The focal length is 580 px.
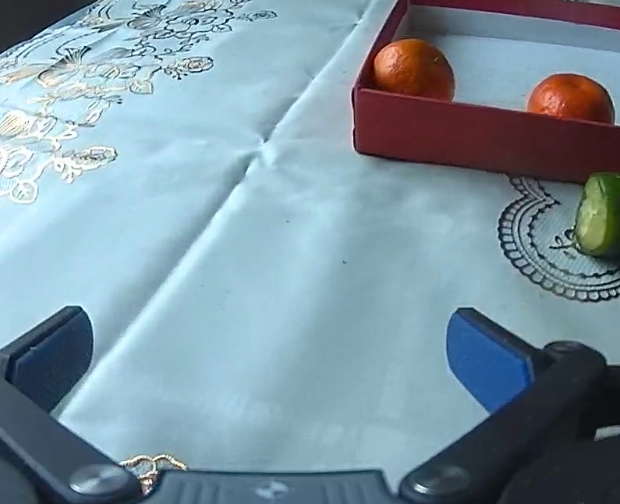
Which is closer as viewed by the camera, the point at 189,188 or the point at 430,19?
the point at 189,188

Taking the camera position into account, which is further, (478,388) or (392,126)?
(392,126)

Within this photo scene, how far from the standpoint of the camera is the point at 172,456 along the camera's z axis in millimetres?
157

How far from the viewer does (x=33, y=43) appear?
44.9cm

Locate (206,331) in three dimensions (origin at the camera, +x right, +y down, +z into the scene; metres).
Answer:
(-0.035, 0.027, 0.194)

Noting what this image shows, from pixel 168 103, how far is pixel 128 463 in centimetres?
23.4

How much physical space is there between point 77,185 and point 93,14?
321 mm

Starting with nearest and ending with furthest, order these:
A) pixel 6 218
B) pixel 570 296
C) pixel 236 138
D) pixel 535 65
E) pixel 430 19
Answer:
pixel 570 296 → pixel 6 218 → pixel 236 138 → pixel 535 65 → pixel 430 19

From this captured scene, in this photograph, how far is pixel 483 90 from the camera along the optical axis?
32.4cm

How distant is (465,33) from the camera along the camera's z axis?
38.8 cm

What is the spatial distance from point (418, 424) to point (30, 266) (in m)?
0.162

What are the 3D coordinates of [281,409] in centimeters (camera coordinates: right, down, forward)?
(-0.8, 4.7, 16.9)

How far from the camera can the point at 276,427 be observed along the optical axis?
16.5 cm

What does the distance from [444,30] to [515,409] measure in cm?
36.7

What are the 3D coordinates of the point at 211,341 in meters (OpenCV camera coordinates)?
(-0.032, 0.030, 0.191)

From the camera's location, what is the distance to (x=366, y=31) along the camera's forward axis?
1.335 ft

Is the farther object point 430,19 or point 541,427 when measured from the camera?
point 430,19

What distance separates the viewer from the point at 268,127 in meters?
0.300

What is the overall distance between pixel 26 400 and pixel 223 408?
0.298ft

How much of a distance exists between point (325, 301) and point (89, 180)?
0.139m

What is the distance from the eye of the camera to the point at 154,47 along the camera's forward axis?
0.410 m

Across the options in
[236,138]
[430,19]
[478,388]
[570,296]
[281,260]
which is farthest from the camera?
[430,19]

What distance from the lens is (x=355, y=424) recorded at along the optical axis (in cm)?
16.5
